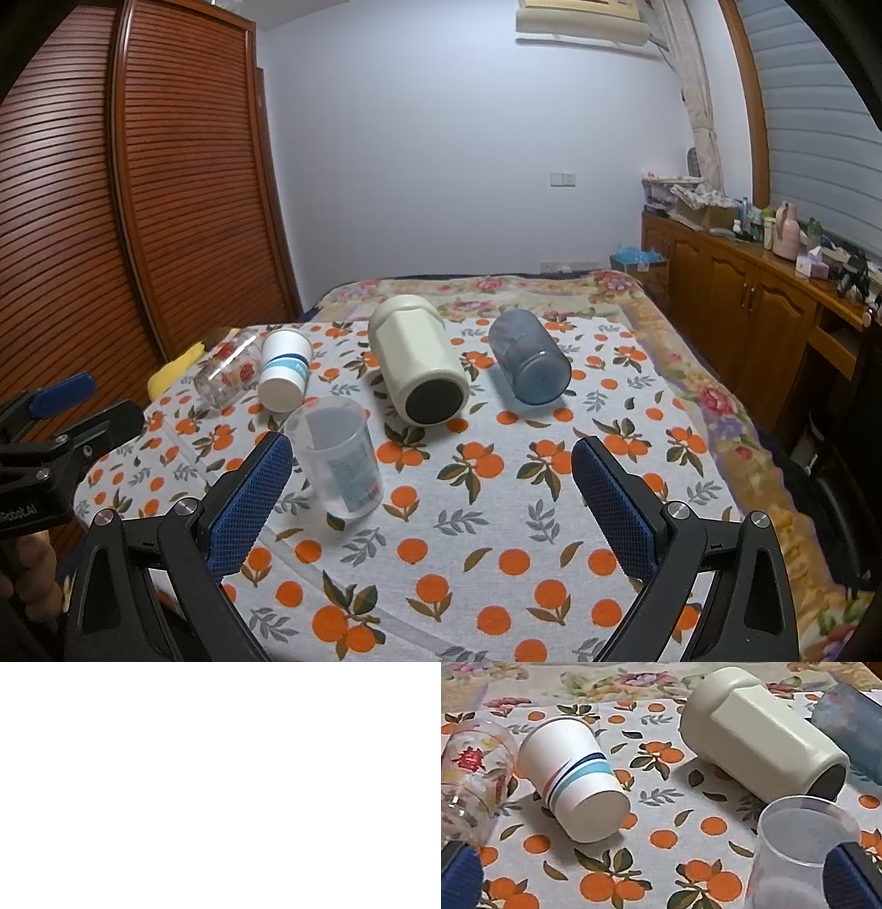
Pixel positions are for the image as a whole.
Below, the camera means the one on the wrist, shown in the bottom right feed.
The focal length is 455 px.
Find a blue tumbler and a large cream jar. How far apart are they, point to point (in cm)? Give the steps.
Blue tumbler: at (865, 733), depth ≈ 38.7 cm
Large cream jar: at (763, 737), depth ≈ 34.5 cm
Difference in the image plane ≈ 11.1 cm
Depth difference = 38.7 - 34.5 = 4.2 cm
Distance = sqrt(difference in the image plane^2 + depth difference^2) = sqrt(11.1^2 + 4.2^2) = 11.9 cm
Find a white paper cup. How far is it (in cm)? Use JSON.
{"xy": [573, 778], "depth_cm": 31.7}
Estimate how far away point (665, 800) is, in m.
0.380
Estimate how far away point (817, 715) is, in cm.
43.5
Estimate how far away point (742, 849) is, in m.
0.325
